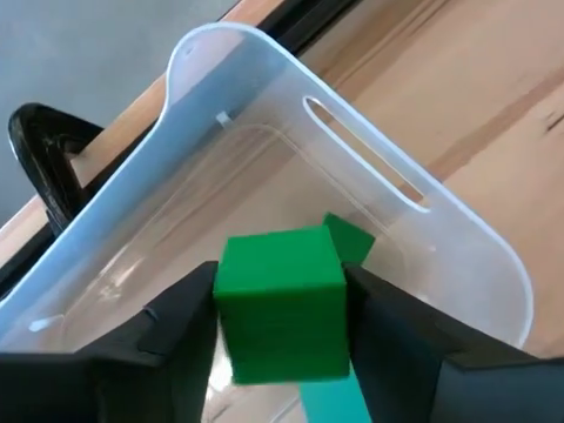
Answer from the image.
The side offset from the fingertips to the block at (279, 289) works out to 3 millimetres left.
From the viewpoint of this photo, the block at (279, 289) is 87 millimetres away.
